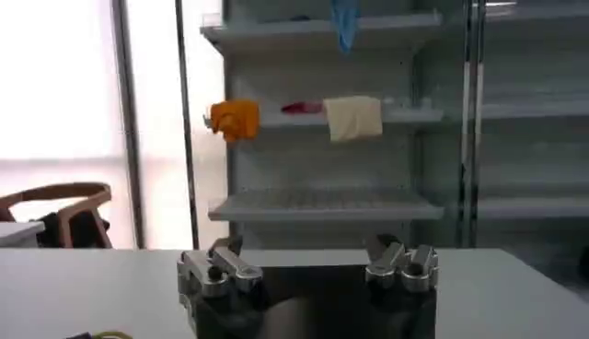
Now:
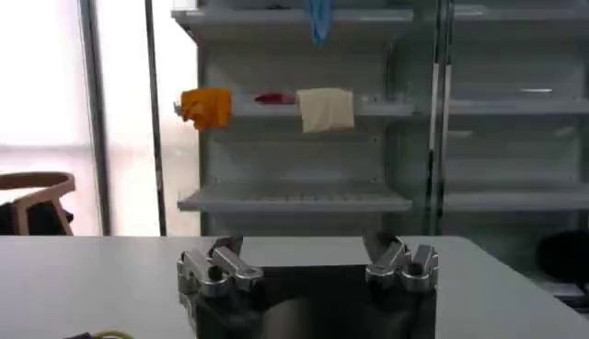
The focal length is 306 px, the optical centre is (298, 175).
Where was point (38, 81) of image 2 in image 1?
[78, 98]
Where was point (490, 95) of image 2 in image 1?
[525, 97]
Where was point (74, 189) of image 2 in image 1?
[110, 199]
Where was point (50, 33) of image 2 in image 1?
[89, 53]
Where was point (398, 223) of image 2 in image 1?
[430, 231]
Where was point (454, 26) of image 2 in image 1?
[485, 27]
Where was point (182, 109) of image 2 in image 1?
[212, 121]
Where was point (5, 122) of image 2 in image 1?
[50, 137]
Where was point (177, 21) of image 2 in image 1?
[205, 36]
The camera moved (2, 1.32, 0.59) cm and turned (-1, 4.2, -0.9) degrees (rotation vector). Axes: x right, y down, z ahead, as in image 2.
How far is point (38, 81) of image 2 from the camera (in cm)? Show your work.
Same point in image 1: (78, 98)
Lens distortion: small
With the camera's turn undone = (78, 98) rotated by (1, -4.2, 0.9) degrees = (42, 84)
Parallax in x = 42 − 38 = 4 px, too small to triangulate
Depth by eye ≈ 174.3 cm
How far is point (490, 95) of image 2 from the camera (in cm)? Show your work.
Same point in image 1: (525, 97)
Lens distortion: small
With the camera's turn undone = (525, 97) rotated by (1, -4.2, 0.9) degrees = (494, 99)
Parallax in x = 494 − 490 = 4 px, too small to triangulate
Depth by eye ≈ 125.1 cm
